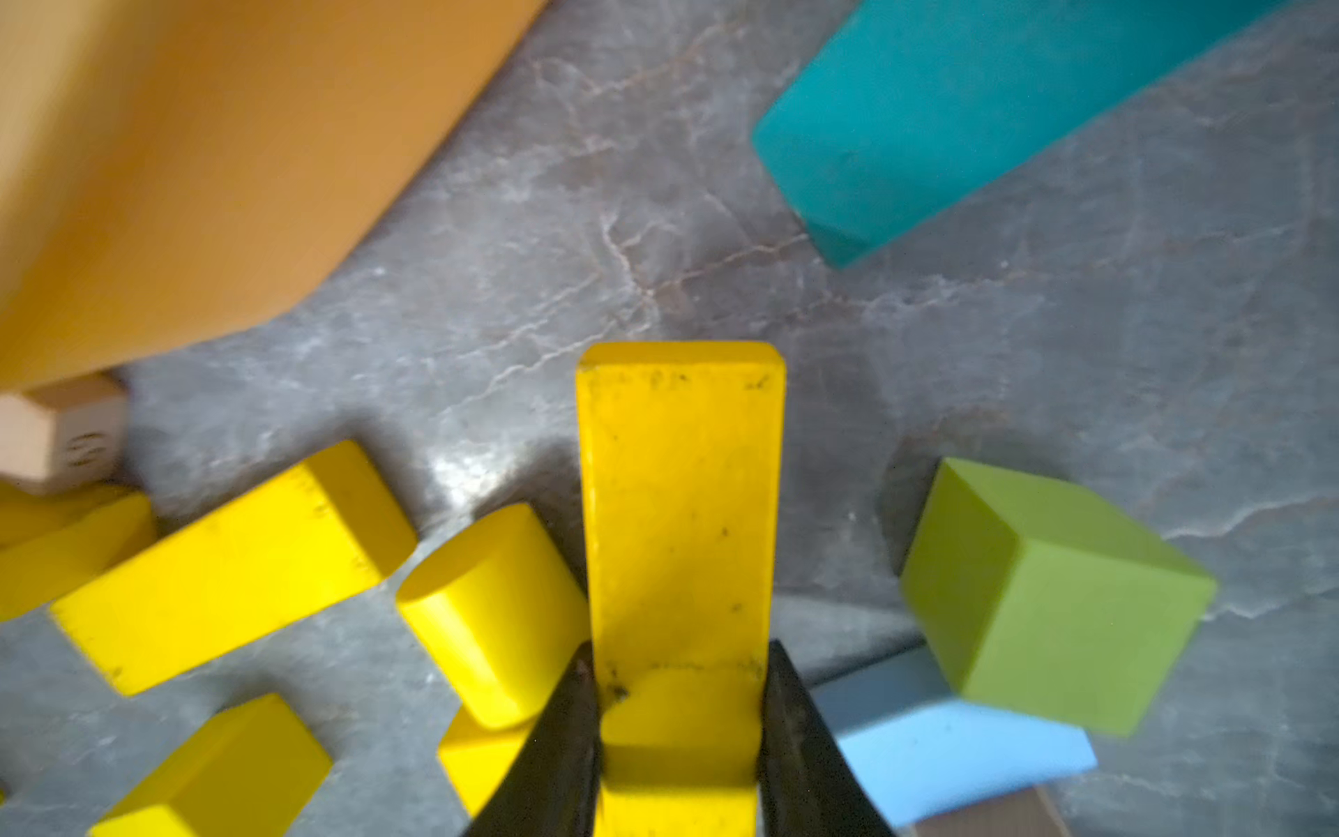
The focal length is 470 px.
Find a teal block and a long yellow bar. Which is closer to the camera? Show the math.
Teal block: pixel (941, 88), depth ≈ 6.3 cm
Long yellow bar: pixel (309, 538), depth ≈ 10.1 cm
Compare the depths: 6.3 < 10.1
Closer to the camera: teal block
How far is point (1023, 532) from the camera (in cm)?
7.2
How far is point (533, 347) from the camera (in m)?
0.100
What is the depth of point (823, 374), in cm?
9.6
